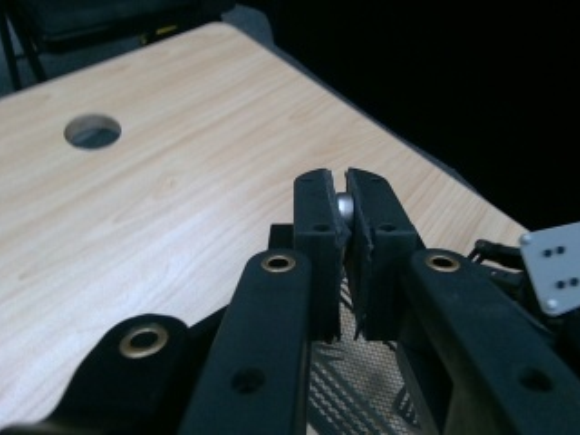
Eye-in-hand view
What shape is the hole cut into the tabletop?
The hole in the tabletop is round.
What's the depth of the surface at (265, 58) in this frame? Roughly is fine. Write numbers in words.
fifty-one centimetres
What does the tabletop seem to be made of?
The tabletop seems to be made of light wood or a wood-look laminate.
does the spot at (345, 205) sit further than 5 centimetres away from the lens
yep
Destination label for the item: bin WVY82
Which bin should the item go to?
The item should go to bin WVY82.
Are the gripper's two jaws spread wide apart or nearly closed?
The gripper's two jaws are nearly closed.
